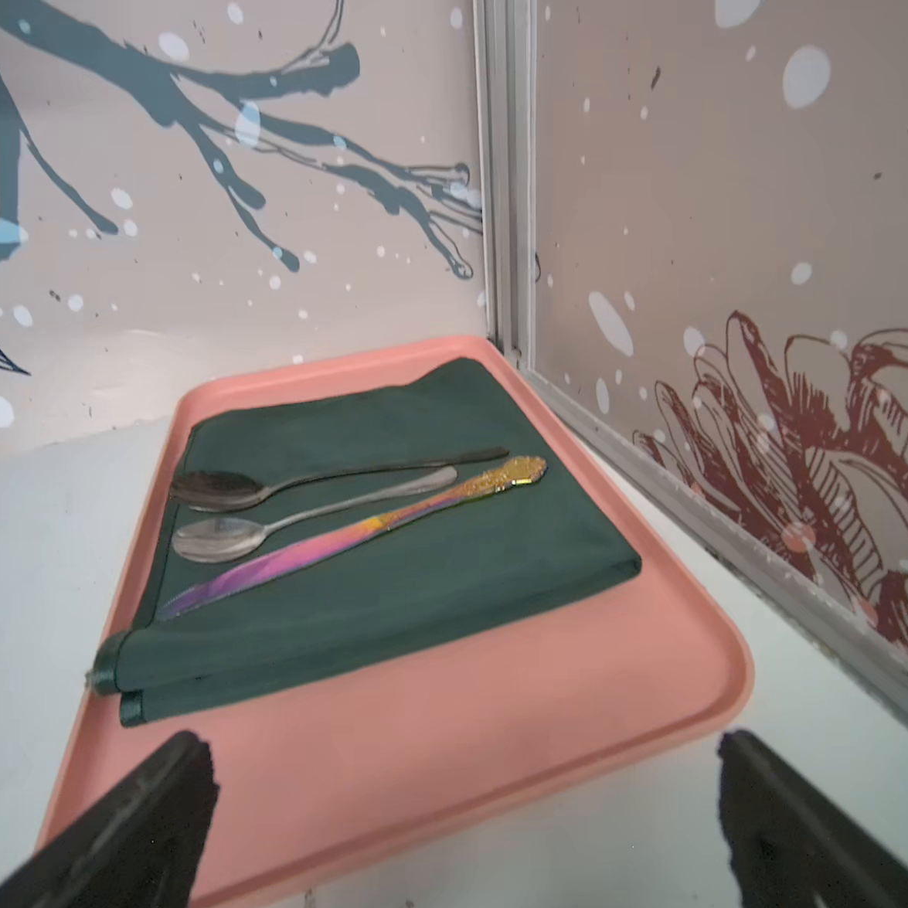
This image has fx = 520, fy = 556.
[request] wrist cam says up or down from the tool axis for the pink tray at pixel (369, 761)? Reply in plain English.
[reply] It has to go down to point at the pink tray.
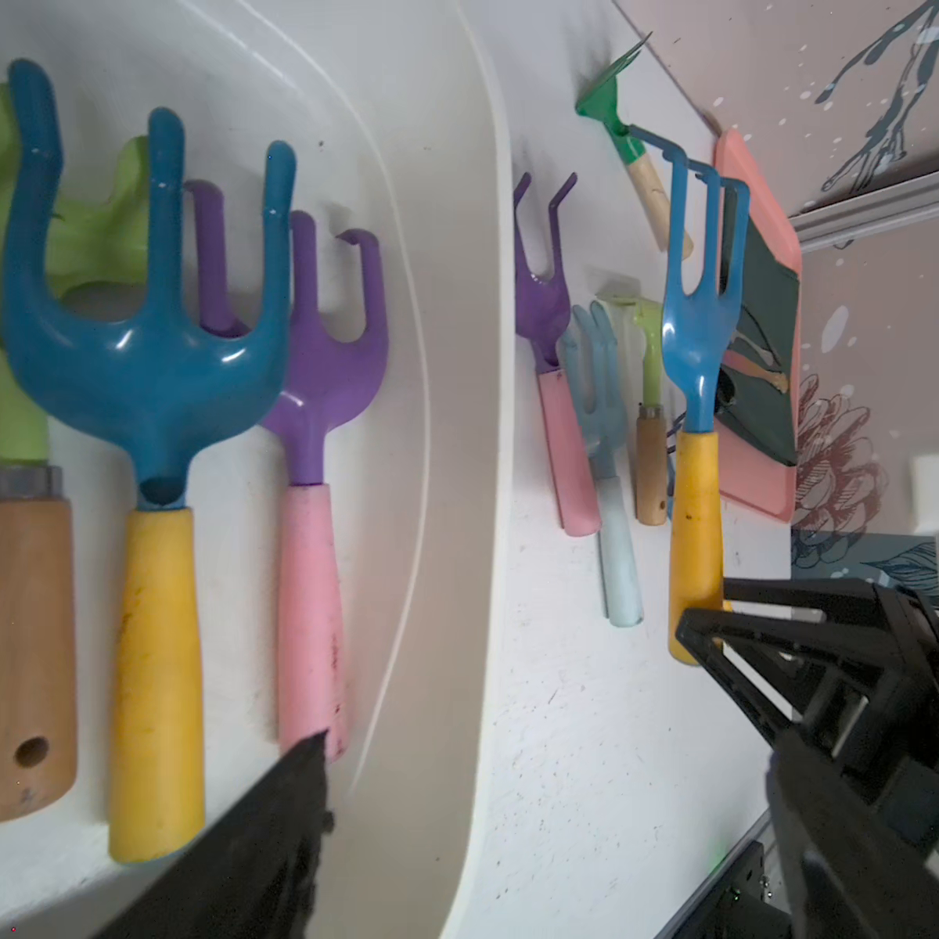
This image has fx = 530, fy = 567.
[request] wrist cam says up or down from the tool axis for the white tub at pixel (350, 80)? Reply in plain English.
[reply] It has to go up to point at the white tub.
